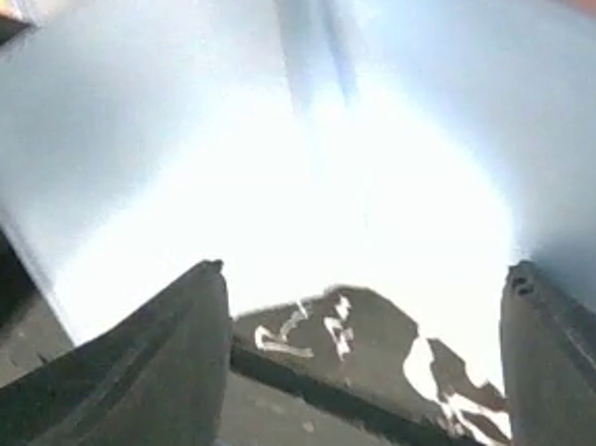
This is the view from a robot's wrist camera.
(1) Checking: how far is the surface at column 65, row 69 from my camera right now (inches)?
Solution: It's 5.4 inches away.
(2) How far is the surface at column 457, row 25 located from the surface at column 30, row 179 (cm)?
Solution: Straight line: 7.0 centimeters.
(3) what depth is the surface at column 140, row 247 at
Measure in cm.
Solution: It's about 17.0 centimeters away.
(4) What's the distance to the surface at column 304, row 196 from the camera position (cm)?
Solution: I'd say 18.4 centimeters.
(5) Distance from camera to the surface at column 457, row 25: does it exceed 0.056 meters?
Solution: Yep
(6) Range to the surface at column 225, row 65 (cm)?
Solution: Somewhere near 15.9 centimeters.
